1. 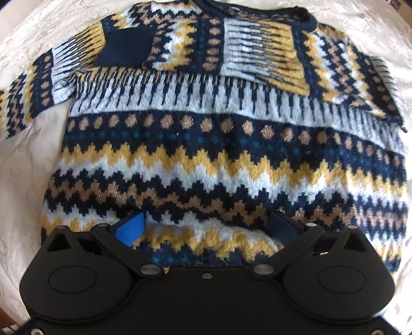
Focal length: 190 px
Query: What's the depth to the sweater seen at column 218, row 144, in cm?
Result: 15.1 centimeters.
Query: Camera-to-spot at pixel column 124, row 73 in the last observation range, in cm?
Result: 16.9 centimeters.
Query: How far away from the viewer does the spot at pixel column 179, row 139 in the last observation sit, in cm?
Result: 15.2 centimeters.
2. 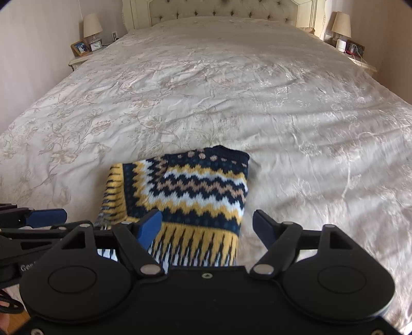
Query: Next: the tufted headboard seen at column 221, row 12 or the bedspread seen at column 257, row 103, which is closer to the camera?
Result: The bedspread.
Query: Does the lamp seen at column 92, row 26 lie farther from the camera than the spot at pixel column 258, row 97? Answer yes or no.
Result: Yes.
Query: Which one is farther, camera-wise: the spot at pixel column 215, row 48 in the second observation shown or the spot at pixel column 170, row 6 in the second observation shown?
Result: The spot at pixel column 170, row 6 in the second observation shown.
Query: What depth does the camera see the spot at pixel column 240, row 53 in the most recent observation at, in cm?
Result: 78.9 centimeters.
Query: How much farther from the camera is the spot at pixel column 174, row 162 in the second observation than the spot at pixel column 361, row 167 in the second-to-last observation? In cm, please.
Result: 16.6 centimeters.
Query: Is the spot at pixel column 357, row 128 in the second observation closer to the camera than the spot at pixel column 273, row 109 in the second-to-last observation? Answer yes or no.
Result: No.
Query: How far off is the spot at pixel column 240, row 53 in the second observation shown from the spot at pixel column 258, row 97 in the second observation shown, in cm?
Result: 45.5 centimeters.
